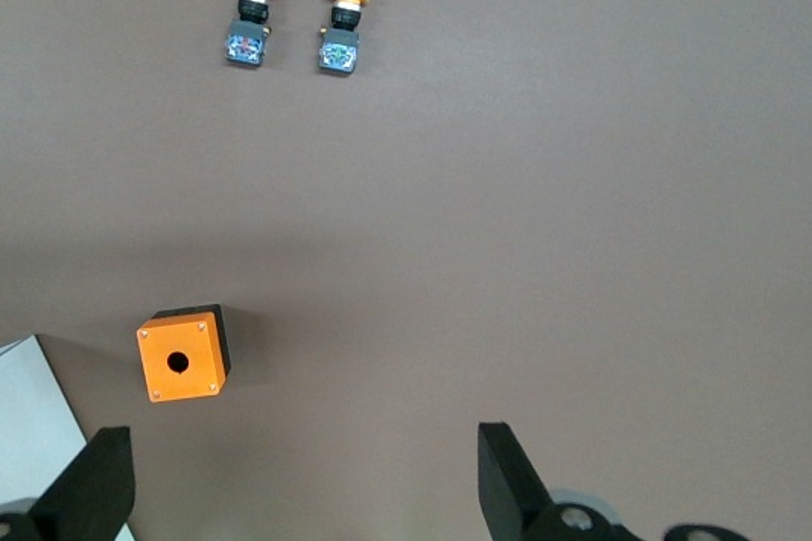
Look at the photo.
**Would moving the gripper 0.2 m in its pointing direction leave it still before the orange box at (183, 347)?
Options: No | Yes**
Yes

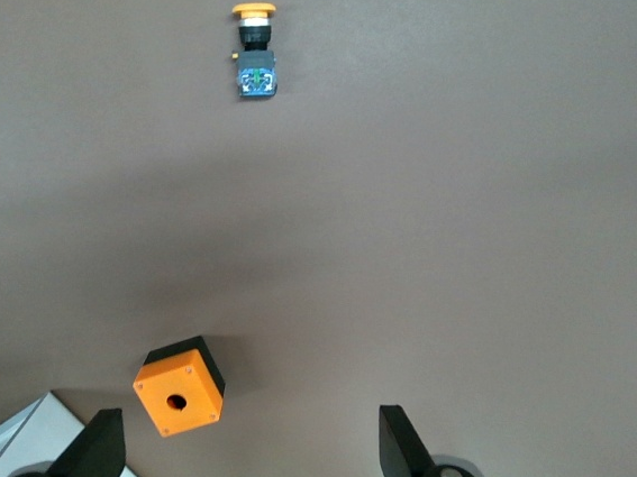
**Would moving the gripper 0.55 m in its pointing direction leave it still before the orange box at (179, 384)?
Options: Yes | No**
No

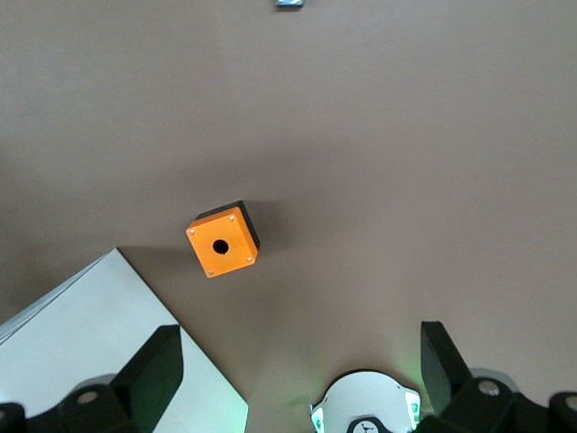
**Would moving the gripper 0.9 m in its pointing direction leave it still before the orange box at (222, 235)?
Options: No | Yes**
No

